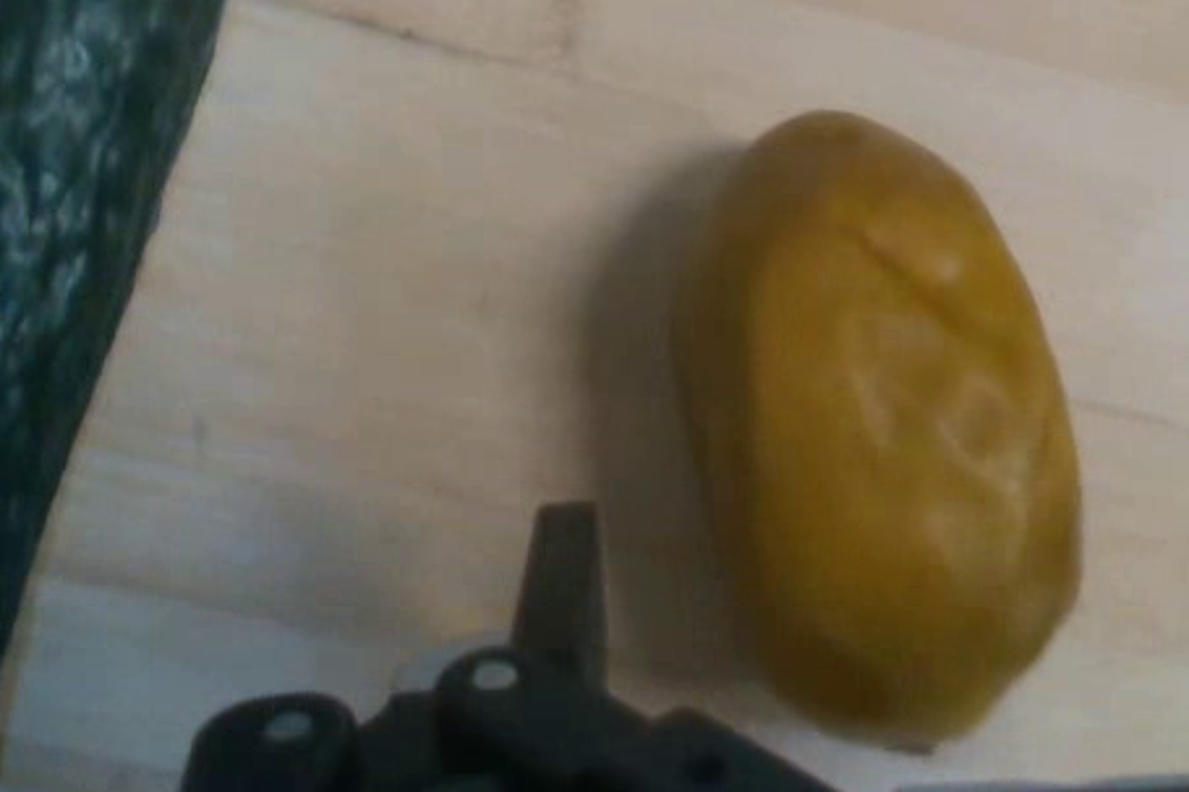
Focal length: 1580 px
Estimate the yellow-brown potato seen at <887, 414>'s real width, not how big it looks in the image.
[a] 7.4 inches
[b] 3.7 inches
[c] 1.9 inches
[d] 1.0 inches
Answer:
c
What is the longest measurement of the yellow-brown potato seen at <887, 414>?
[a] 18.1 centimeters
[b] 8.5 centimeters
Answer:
b
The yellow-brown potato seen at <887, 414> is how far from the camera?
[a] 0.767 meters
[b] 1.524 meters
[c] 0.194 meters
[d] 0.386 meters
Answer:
c
